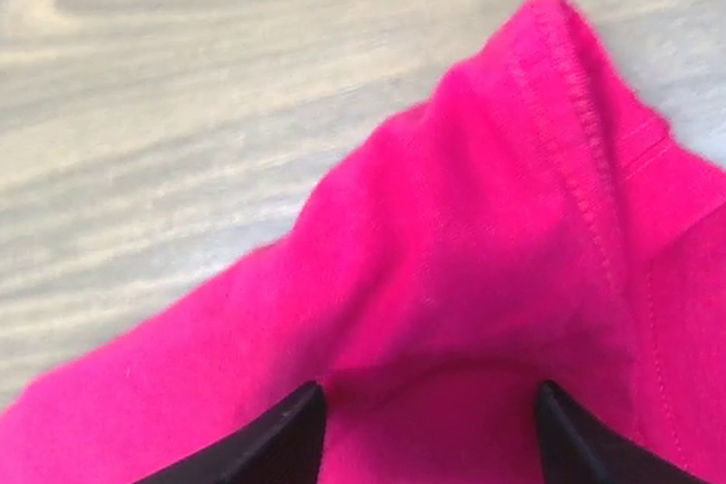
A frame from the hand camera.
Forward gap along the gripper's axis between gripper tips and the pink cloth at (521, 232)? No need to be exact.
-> 20 mm
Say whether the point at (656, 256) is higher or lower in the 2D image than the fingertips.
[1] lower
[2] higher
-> 2
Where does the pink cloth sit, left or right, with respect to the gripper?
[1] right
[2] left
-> 1
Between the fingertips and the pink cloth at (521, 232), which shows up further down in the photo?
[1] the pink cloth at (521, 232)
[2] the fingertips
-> 2
